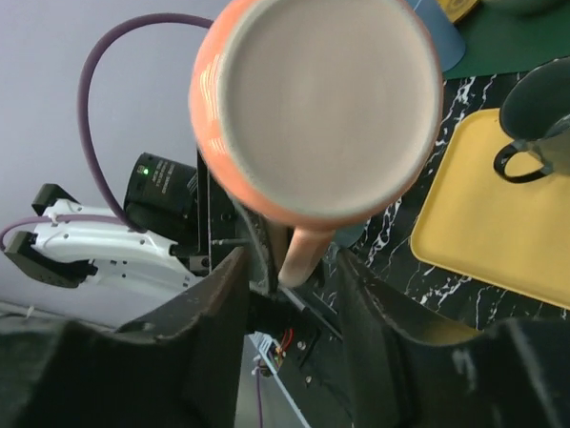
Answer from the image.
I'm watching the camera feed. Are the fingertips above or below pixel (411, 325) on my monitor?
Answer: above
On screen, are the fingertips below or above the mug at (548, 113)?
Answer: below
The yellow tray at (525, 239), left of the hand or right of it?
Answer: right
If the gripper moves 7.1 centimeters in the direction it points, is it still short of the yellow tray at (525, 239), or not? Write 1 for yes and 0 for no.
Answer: 1
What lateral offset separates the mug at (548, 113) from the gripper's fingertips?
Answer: right by 27.0 centimeters
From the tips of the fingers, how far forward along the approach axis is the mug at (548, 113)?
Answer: roughly 24.3 centimeters
